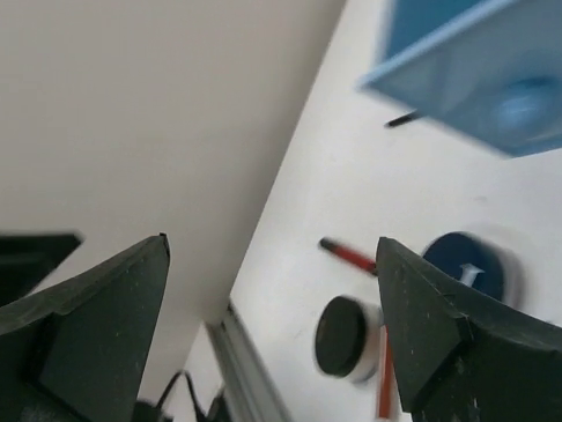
Less than 40 centimeters between the lens and the spot at x=183, y=326?
Answer: no
Less than 25 centimeters between the lens and the spot at x=357, y=353?
Answer: no
Less than 23 centimeters between the lens and the spot at x=404, y=395?
Answer: yes
Less than 30 centimeters between the lens and the spot at x=198, y=195?
Answer: no
Less than 10 centimeters between the lens and the spot at x=480, y=343?
Answer: yes
Less than 90 centimeters between the lens and the spot at x=244, y=401?
Answer: yes
How far into the scene is the spot at x=223, y=183, counting from the camera? In cm, please.
Answer: In this image, the depth of the spot at x=223, y=183 is roughly 75 centimeters.
Distance between the spot at x=357, y=353 and the spot at x=223, y=183 please
In cm, please.
Answer: As the crow flies, the spot at x=357, y=353 to the spot at x=223, y=183 is 47 centimeters.
